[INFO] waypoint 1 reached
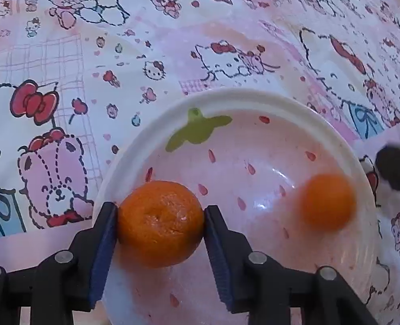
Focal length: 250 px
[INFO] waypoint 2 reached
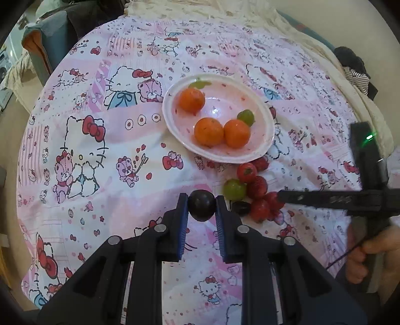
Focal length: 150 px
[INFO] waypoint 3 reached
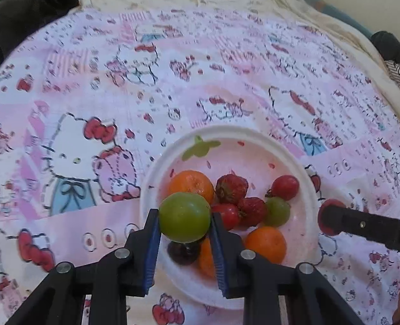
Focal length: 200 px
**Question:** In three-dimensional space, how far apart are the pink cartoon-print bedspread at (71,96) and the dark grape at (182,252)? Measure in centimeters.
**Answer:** 24.7 cm.

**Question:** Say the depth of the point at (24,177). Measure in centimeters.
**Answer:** 14.6 cm.

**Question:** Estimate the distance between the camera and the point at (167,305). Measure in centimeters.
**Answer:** 13.4 cm.

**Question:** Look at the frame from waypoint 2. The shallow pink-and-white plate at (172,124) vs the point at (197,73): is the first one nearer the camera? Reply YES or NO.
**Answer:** YES.

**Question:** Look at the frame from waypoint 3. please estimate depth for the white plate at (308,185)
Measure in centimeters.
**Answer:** 21.3 cm.

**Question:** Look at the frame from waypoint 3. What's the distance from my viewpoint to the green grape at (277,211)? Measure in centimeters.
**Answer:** 19.3 cm.

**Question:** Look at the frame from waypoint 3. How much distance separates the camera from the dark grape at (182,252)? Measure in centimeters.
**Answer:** 15.8 cm.

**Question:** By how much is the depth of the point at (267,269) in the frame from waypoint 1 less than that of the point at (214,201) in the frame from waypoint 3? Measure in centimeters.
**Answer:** 11.6 cm.

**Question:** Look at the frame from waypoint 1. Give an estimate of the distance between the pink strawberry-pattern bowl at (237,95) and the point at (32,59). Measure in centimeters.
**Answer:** 16.8 cm.

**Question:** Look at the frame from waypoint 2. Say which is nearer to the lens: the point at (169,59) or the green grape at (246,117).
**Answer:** The green grape at (246,117).

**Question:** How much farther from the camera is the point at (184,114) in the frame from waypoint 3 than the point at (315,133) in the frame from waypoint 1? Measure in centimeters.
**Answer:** 7.4 cm.

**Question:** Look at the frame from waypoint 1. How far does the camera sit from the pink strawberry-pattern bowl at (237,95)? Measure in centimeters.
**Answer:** 16.8 cm.

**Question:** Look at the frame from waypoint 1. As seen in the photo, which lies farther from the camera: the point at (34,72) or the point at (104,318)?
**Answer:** The point at (34,72).

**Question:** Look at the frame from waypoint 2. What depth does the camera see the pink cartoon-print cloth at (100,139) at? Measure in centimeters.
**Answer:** 19.0 cm.

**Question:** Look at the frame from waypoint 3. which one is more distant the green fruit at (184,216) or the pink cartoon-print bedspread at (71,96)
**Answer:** The pink cartoon-print bedspread.

